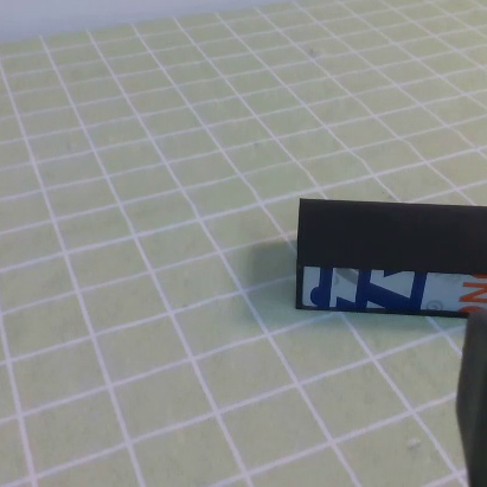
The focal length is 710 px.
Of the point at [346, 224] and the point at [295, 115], the point at [346, 224] is higher.
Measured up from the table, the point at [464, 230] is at 39 mm.
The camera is 325 mm above the table.
